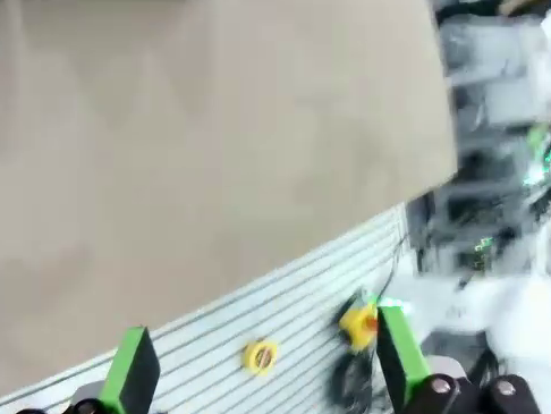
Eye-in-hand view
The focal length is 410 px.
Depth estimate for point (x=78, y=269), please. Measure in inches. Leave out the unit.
14

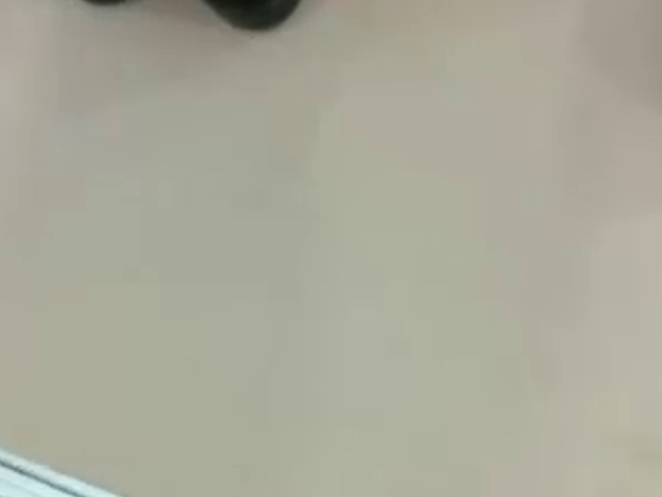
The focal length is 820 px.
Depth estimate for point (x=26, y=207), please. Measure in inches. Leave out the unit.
20

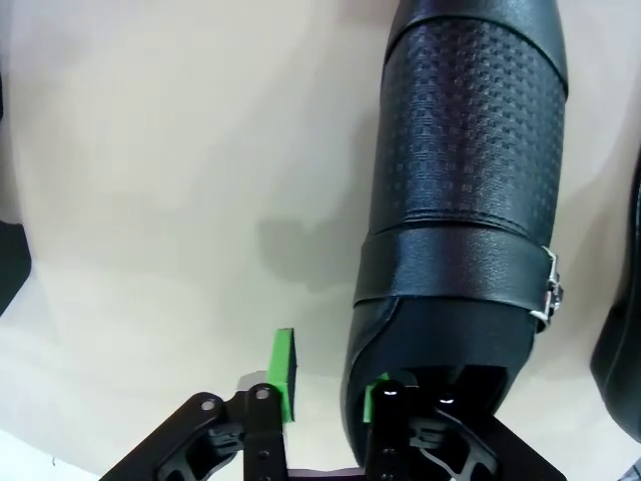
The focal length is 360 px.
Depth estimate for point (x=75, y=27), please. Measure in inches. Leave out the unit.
6

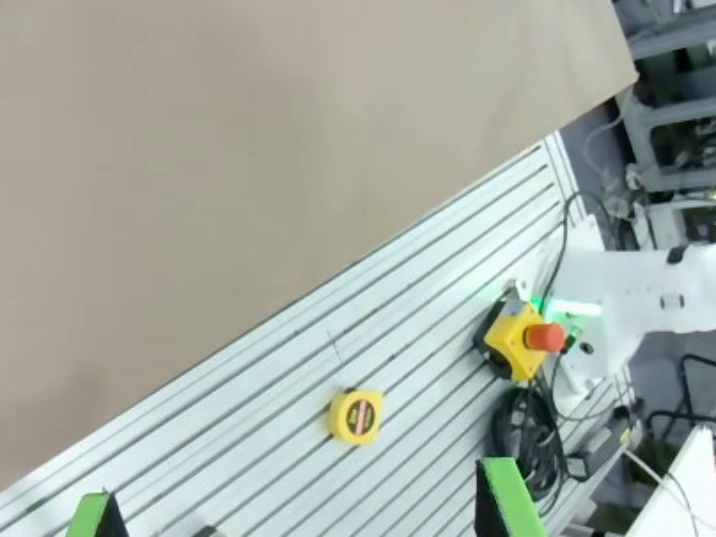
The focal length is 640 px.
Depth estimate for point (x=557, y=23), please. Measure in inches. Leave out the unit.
30

